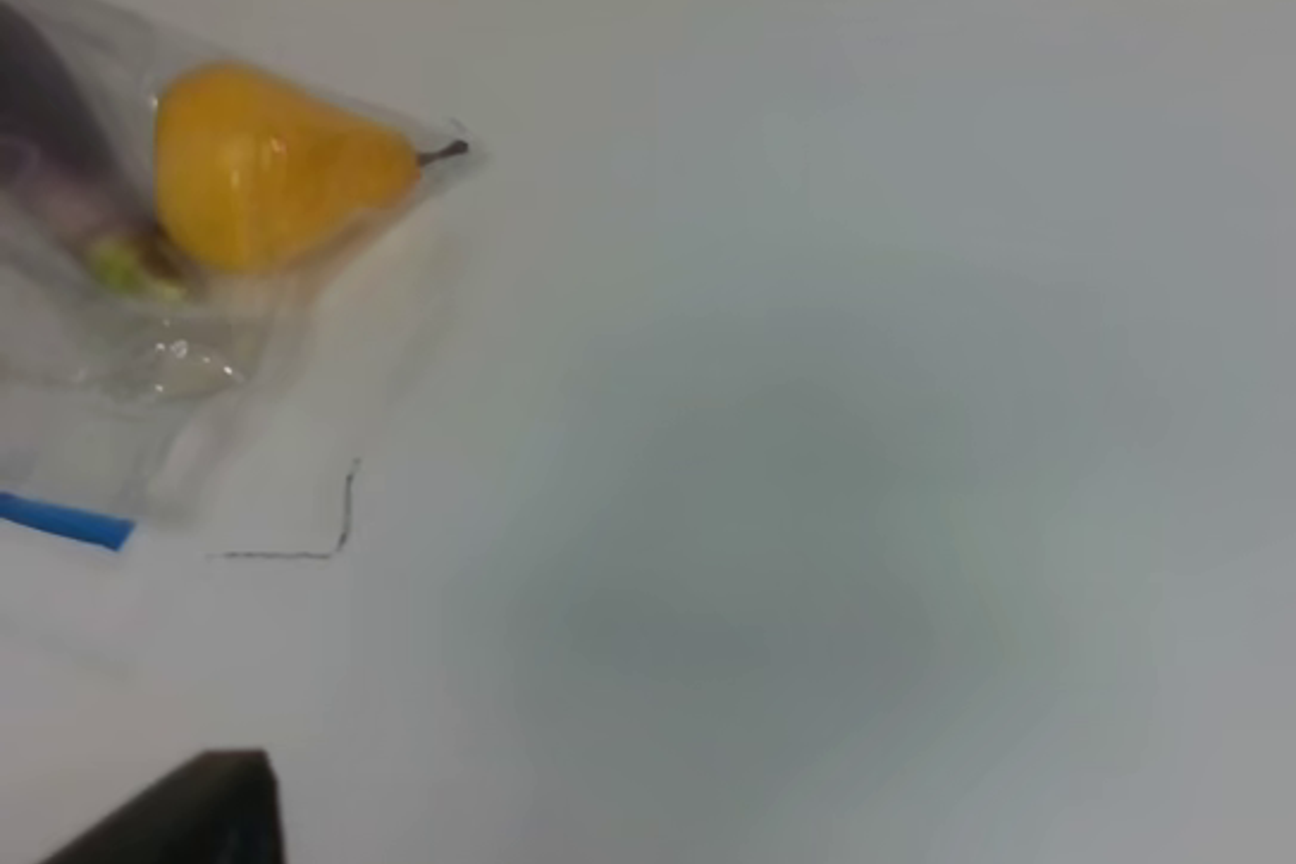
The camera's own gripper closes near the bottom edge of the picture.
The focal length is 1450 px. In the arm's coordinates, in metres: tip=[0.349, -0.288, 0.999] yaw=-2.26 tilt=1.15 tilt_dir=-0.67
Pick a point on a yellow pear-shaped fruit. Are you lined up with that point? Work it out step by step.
Yellow pear-shaped fruit: at (263, 158)
Where the gripper would land if lowered vertically: below the image
Offset right in the image: about -0.171 m
Offset up in the image: about 0.368 m
Image right, in the arm's axes = (cos(yaw), sin(yaw)) = (cos(-2.26), sin(-2.26)) = (-0.636, -0.772)
Image up, in the arm's axes = (-sin(yaw), cos(yaw)) = (0.772, -0.636)
Move = offset right * image right + offset up * image up = -0.171 * (-0.636, -0.772) + 0.368 * (0.772, -0.636) = (0.393, -0.102) m
Goal = tip + move = (0.349, -0.288) + (0.393, -0.102) = (0.742, -0.390) m
Distance to move = sqrt(0.393^2 + (-0.102)^2) = 0.406 m
Lined up (within 0.02 m)? 0.406 >= 0.02, so no
